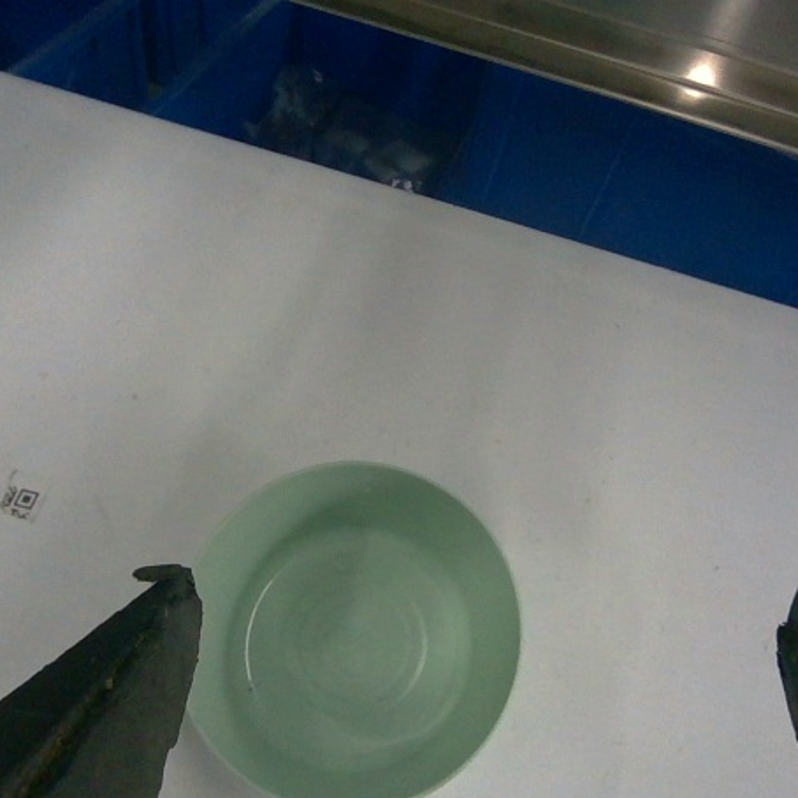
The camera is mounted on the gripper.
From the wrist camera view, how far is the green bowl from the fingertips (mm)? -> 192
